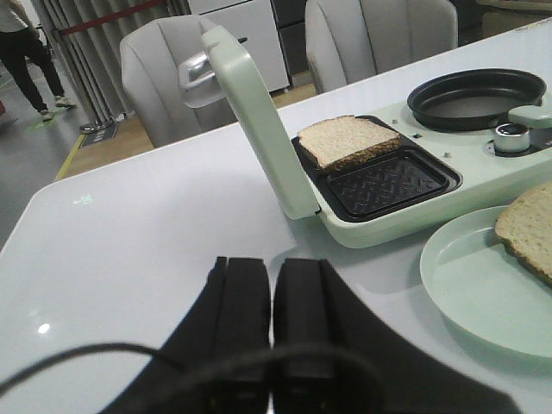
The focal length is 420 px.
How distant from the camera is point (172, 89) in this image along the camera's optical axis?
5.453 feet

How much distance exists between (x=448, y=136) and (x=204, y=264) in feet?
1.096

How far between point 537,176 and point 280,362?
1.476 feet

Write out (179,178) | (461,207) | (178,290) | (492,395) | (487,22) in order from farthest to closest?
(487,22) > (179,178) > (178,290) > (461,207) > (492,395)

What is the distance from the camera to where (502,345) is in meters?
0.315

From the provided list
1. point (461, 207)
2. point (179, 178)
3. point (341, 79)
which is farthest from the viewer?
point (341, 79)

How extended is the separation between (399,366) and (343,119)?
555 mm

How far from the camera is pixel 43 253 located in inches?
25.43

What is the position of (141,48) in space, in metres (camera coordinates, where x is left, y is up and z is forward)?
(0.507, 0.520, 1.590)

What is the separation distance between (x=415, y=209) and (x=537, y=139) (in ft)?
0.548

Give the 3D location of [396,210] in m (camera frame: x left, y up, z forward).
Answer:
(-0.118, -0.022, 0.418)

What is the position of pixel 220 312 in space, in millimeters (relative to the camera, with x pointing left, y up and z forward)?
(12, -26, 89)

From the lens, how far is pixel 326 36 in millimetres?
1325

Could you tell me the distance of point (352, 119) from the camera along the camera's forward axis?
1.963 feet

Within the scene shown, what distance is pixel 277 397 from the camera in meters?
0.081

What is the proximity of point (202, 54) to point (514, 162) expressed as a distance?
0.353m

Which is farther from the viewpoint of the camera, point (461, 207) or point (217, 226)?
point (217, 226)

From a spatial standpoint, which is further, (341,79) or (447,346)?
(341,79)

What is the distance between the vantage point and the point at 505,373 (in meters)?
0.314

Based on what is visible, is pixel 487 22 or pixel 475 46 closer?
pixel 475 46

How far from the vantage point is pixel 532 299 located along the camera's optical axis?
14.10 inches

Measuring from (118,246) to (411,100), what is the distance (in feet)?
1.511

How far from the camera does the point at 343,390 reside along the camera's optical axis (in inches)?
3.02
